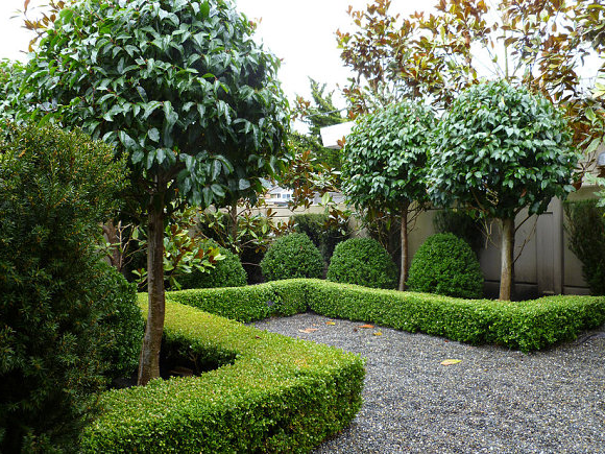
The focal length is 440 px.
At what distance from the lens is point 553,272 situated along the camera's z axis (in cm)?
648

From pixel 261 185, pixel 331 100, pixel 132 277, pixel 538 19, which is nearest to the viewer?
pixel 261 185

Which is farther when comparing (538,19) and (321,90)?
(321,90)

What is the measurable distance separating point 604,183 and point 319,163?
542cm

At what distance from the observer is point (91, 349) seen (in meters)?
1.50

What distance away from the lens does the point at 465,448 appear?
2638 millimetres

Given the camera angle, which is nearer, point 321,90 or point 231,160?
point 231,160

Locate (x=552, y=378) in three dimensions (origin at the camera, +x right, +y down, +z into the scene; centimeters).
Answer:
(221, 133, 385)

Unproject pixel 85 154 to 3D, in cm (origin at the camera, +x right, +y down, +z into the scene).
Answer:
(-80, -27, 160)

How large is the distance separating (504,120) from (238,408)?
13.8 ft

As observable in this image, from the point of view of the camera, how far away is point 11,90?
334 centimetres

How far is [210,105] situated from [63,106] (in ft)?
2.91

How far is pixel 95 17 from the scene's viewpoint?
2639 millimetres

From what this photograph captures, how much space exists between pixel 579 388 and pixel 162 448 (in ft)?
11.1

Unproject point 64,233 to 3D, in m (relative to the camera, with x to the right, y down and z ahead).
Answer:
(-0.78, 0.02, 1.41)

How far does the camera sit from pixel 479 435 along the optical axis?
9.21 ft

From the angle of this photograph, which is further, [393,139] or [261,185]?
[393,139]

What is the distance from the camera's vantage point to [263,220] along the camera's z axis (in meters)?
8.81

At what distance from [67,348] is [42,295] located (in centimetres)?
20

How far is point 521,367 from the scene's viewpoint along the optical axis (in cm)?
412

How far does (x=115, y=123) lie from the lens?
2.54 metres

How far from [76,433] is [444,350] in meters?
4.06

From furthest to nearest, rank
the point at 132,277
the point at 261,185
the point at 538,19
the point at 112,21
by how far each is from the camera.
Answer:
the point at 132,277 → the point at 538,19 → the point at 261,185 → the point at 112,21
